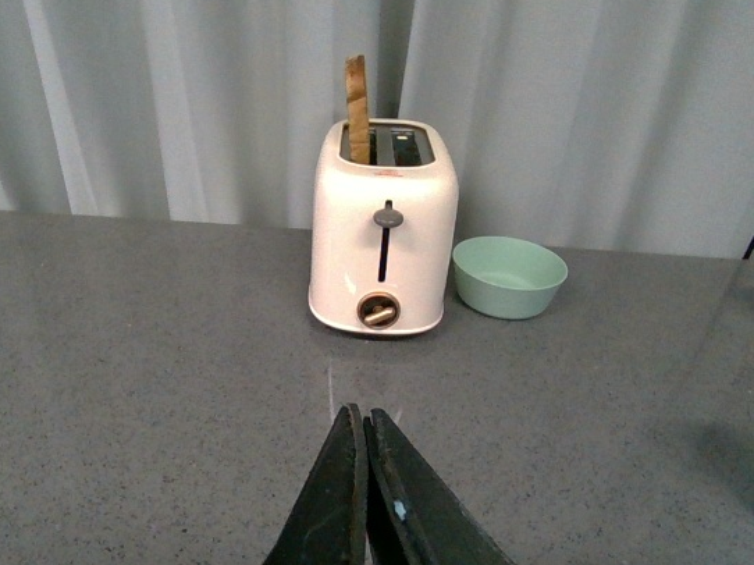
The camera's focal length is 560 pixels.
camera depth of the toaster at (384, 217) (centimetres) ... 45
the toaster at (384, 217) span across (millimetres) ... 123
